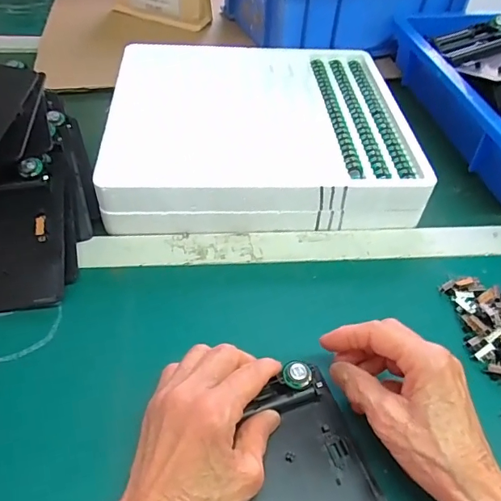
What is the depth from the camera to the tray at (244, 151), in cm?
53.0
